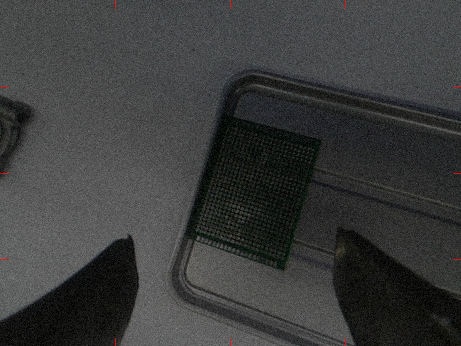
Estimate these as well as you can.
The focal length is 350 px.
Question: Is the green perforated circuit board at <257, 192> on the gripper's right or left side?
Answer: right

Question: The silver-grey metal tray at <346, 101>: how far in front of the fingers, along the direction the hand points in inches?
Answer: 4.6 inches

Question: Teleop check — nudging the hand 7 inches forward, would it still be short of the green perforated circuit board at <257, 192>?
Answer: no

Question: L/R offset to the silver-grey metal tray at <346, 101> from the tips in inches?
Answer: right: 2.6 inches

